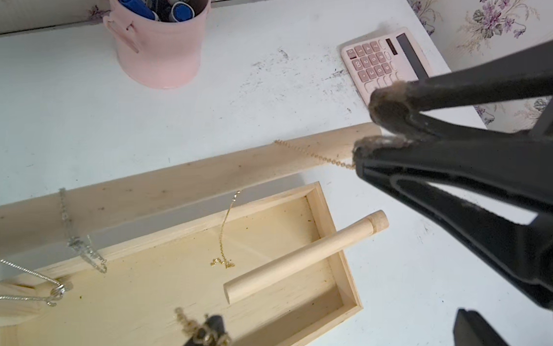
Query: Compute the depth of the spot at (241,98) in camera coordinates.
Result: 464 millimeters.
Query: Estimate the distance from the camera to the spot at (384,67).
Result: 535 millimeters.
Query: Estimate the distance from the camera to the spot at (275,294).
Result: 397 millimeters.
